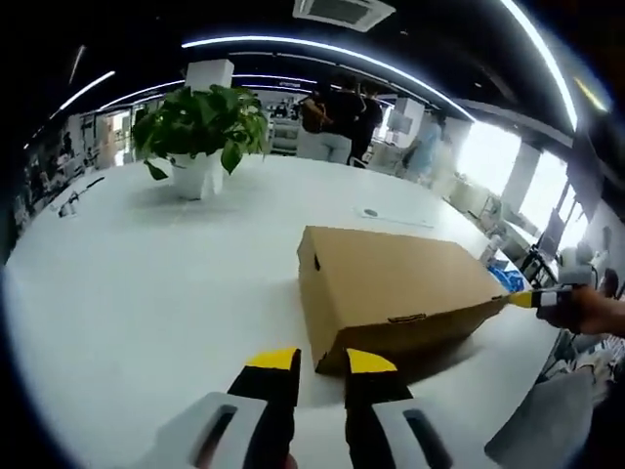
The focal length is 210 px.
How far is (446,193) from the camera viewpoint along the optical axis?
3500mm

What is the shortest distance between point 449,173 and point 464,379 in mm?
4199

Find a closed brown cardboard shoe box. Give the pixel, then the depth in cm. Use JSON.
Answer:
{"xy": [391, 288], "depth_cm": 17.5}

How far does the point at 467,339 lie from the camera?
26.3 centimetres

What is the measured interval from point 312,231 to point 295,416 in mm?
205

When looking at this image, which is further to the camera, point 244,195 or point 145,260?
point 244,195

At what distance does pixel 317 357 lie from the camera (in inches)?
7.43

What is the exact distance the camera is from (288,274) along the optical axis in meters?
0.31

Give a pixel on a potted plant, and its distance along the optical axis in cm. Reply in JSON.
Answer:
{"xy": [200, 126], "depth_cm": 29.4}

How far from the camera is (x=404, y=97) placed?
13.132ft

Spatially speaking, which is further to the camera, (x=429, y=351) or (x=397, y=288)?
(x=429, y=351)

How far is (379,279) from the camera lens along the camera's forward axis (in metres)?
0.18

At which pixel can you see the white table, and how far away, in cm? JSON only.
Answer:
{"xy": [147, 294], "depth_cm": 21.1}

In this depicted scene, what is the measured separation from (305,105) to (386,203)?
197.1 centimetres

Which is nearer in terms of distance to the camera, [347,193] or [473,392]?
[473,392]

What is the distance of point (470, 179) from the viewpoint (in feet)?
11.17

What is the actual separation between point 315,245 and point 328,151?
85.54 inches

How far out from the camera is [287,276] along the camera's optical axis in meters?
0.31

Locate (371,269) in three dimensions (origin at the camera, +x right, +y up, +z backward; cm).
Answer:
(4.7, -1.5, -19.2)

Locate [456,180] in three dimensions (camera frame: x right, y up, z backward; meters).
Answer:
(2.797, 1.523, -3.406)
